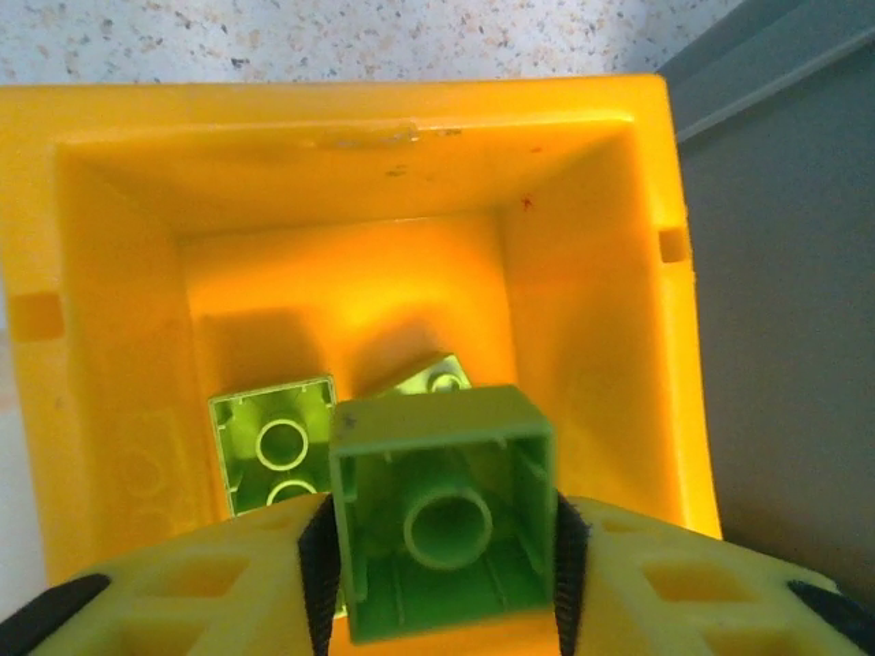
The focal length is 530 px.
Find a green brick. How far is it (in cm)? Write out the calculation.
Location: (445, 465)
Opposite edges: (436, 390), (460, 624)
Span in the image = √((460 − 436)² + (624 − 390)²) = 235 px
True span ≈ 3.8 cm
Depth = focal length × true span ÷ span in the image = 530 × 3.8 ÷ 235 = 8.6 cm
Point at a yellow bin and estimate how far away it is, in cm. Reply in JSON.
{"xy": [588, 274], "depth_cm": 12.7}
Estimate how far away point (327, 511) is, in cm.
8.1
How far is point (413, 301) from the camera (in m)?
0.17
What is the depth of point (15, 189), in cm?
7.7
